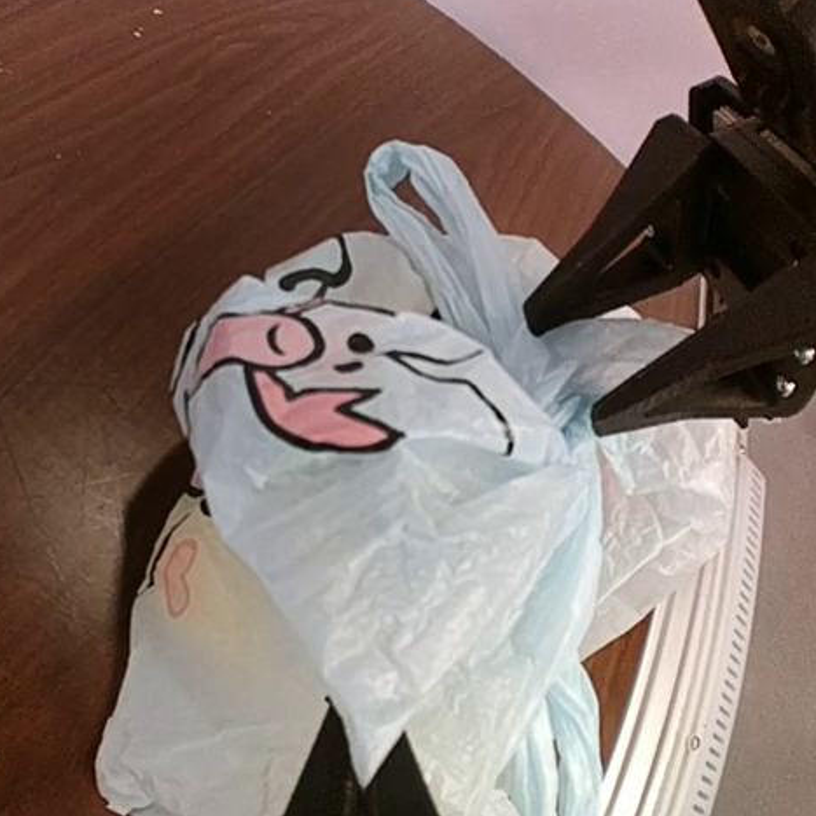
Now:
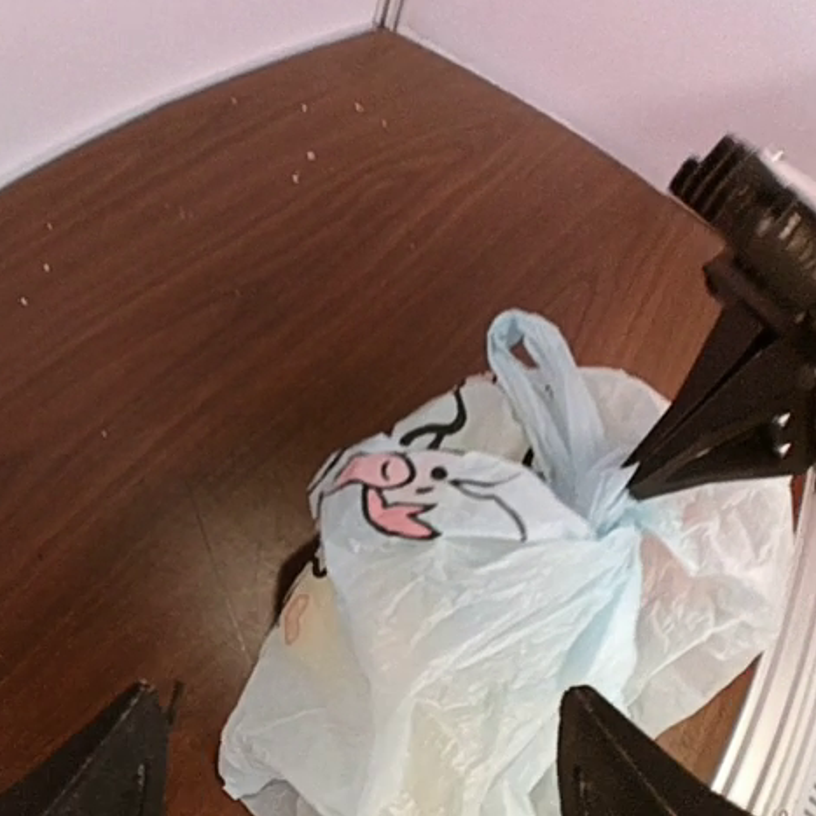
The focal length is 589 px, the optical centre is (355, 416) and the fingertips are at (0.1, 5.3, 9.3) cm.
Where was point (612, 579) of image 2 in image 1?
[581, 513]
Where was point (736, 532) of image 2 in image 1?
[673, 430]
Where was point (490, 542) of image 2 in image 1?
[474, 455]
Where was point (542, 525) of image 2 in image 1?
[525, 429]
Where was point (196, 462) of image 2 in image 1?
[2, 366]
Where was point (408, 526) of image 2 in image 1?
[341, 431]
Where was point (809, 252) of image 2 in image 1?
out of view
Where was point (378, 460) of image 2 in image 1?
[259, 324]
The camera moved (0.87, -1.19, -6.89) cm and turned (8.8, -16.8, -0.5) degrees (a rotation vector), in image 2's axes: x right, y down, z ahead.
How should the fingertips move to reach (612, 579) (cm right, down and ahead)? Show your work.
Match in image 1: (581, 513)
Lens distortion: significant, but it mostly cancels in the depth
Without the rotation = (581, 513) rotated by (-8.8, 16.8, 0.5) degrees = (827, 641)
Disparity in x = 827 - 612 = 215 px
Pixels from centre = 827 - 355 = 472 px
Depth = (focal length · move right - pixels from centre · move ahead) / disparity = (589 · 0.87 - 472 · (-6.89)) / 215 = (512.43 - (-3252.08)) / 215 = 3764.51 / 215 = 17.5 cm
Right of the camera ≈ 8.4 cm
Down from the camera ≈ 5.3 cm
From the fingertips = (right, down, depth) - fingertips = (8.4, 5.3, 17.5) - (0.1, 5.3, 9.3) = (8.3, 0.0, 8.2) cm
Would the fingertips close on that exact spot? no
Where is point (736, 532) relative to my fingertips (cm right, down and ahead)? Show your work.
Match in image 1: (673, 430)
Lens distortion: too large to triangulate
Depth by eye ≈ 21.5 cm
Right of the camera ≈ 16.5 cm
Down from the camera ≈ 5.0 cm
From the fingertips = (right, down, depth) - fingertips = (16.5, 5.0, 21.5) - (0.1, 5.3, 9.3) = (16.4, -0.3, 12.2) cm
Would the fingertips close on that exact spot? no
